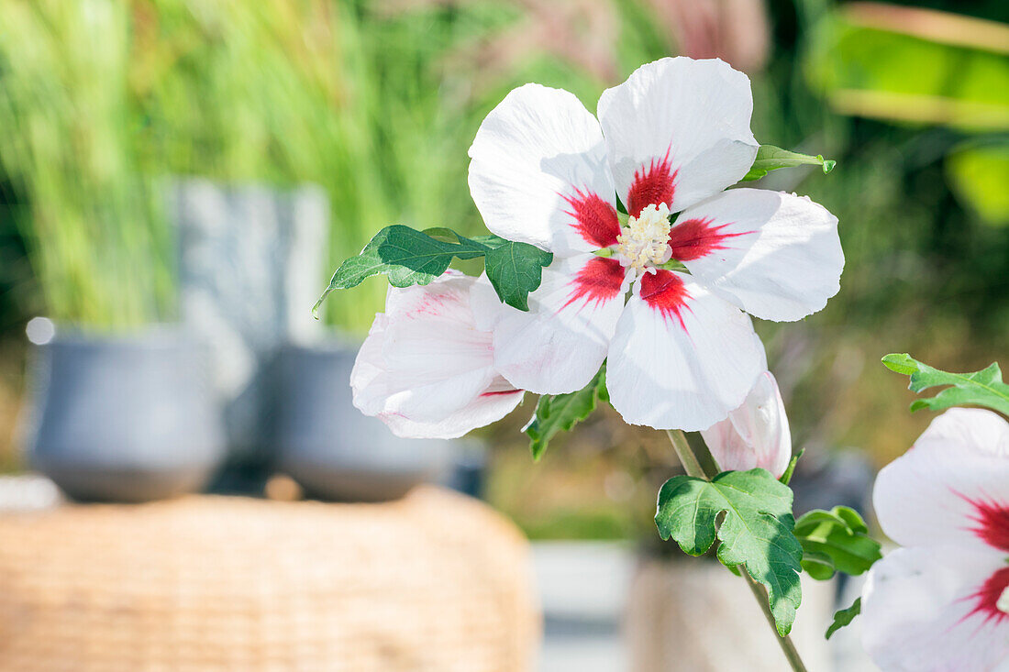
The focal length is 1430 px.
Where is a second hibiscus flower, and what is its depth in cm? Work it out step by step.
Pixel: (657, 254)
Edges: (563, 91), (736, 405)
Span in pixels = sqrt((736 - 563)^2 + (405 - 91)^2) = 359 px
Actual span: about 10.0 cm
Distance from the camera = focal length * actual span / span in pixels = 1430 * 10.0 / 359 = 39.8 cm
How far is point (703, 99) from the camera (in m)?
0.400
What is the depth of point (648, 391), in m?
0.378
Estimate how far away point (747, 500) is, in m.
0.400
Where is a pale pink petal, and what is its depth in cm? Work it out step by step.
Pixel: (763, 251)
Edges: (674, 225), (839, 273)
Span in pixels = sqrt((839 - 674)^2 + (273 - 225)^2) = 172 px
Actual span: about 4.8 cm
Distance from the camera = focal length * actual span / span in pixels = 1430 * 4.8 / 172 = 39.9 cm
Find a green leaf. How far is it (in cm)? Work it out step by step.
Pixel: (437, 257)
Edges: (340, 264), (552, 260)
Span in pixels = sqrt((552 - 340)^2 + (264 - 260)^2) = 212 px
Actual span: about 5.7 cm
Distance from the camera = focal length * actual span / span in pixels = 1430 * 5.7 / 212 = 38.4 cm
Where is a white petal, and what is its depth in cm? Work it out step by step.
Pixel: (544, 172)
Edges: (507, 96), (582, 251)
Span in pixels = sqrt((582 - 507)^2 + (251 - 96)^2) = 172 px
Actual span: about 4.8 cm
Distance from the camera = focal length * actual span / span in pixels = 1430 * 4.8 / 172 = 39.9 cm
